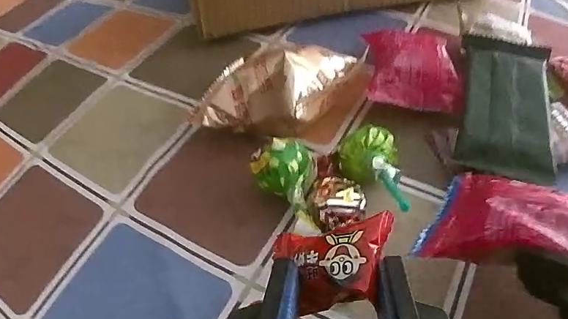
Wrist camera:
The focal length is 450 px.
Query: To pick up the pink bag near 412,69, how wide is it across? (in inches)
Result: 1.8in
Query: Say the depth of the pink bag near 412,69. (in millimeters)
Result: 226mm
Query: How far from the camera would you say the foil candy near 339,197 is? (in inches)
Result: 7.0in
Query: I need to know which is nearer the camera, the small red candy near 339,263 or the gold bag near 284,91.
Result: the small red candy
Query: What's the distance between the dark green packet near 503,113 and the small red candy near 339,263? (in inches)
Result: 5.1in
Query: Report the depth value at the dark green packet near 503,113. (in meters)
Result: 0.207m
